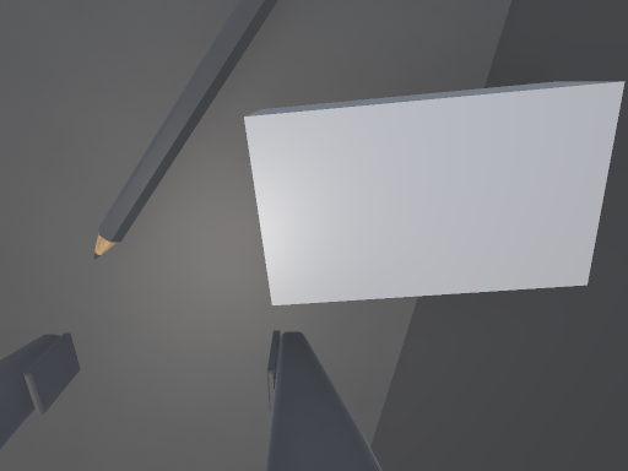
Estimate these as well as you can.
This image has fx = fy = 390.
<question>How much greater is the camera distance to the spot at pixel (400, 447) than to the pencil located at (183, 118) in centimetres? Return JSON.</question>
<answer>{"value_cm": 5.6}</answer>
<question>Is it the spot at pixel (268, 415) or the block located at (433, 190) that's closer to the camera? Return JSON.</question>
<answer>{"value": "block located at (433, 190)"}</answer>
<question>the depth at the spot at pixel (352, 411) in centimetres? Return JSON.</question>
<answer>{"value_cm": 15.8}</answer>
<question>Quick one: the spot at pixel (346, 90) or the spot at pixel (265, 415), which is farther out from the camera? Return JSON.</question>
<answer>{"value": "spot at pixel (265, 415)"}</answer>
